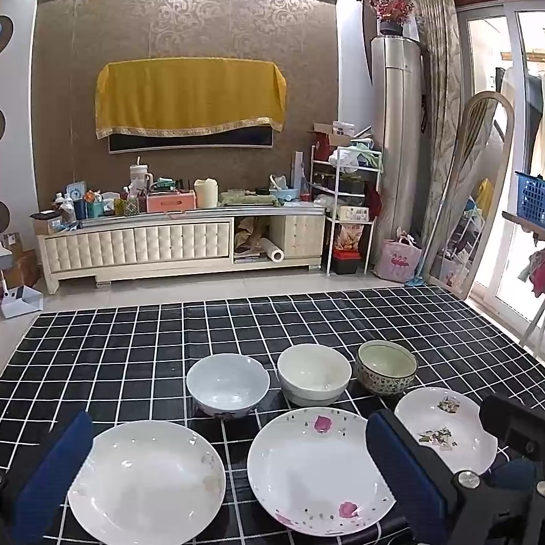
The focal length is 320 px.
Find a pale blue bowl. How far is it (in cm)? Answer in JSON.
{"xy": [227, 391], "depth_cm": 43.7}
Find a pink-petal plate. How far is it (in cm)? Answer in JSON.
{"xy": [321, 470], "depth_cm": 33.2}
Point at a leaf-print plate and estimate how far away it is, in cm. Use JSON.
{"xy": [446, 431], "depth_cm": 35.9}
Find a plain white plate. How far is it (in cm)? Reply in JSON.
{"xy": [147, 484], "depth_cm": 31.5}
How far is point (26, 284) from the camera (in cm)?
166.1
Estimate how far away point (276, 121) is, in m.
1.70
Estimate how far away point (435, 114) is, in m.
1.44
